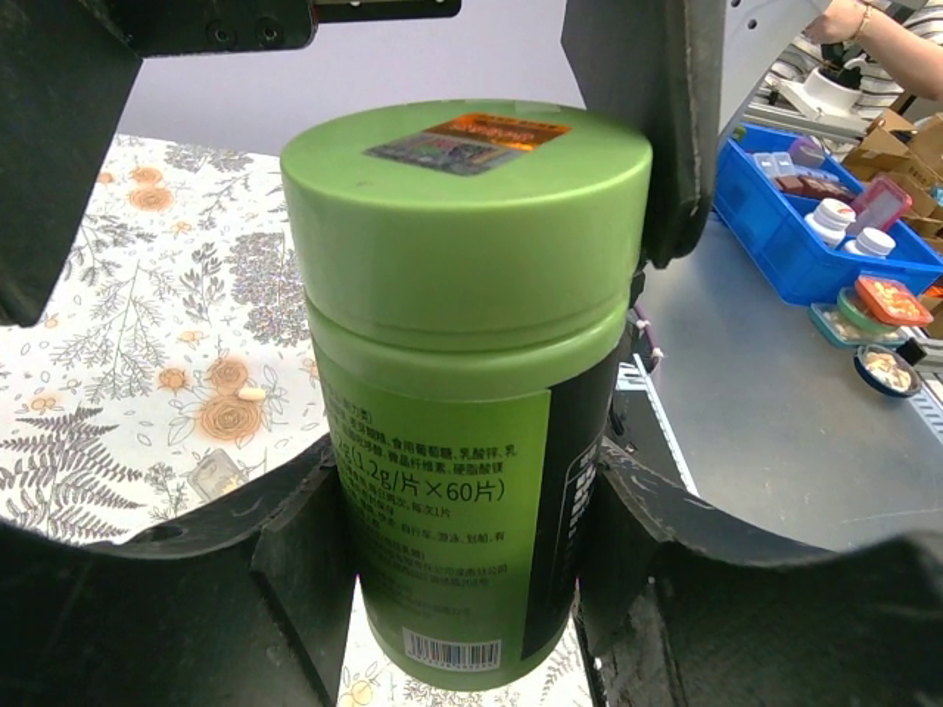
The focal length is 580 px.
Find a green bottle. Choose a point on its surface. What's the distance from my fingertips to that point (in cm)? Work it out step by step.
Where the fingertips would meet: at (466, 433), depth ~ 14.9 cm
Green bottle: at (466, 231), depth ~ 6.0 cm
Ahead = object depth - fingertip depth = 6.0 - 14.9 = -8.9 cm
Right of the fingertips ~ 0.1 cm
Down from the fingertips ~ -3.3 cm
Distance = sqrt(ahead**2 + right**2 + down**2) = sqrt((-8.9)**2 + 0.1**2 + (-3.3)**2) = 9.5 cm
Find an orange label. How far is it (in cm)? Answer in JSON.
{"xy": [525, 136], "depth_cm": 7.9}
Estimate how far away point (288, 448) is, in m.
0.417
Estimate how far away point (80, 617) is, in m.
0.044
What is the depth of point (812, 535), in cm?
47.9
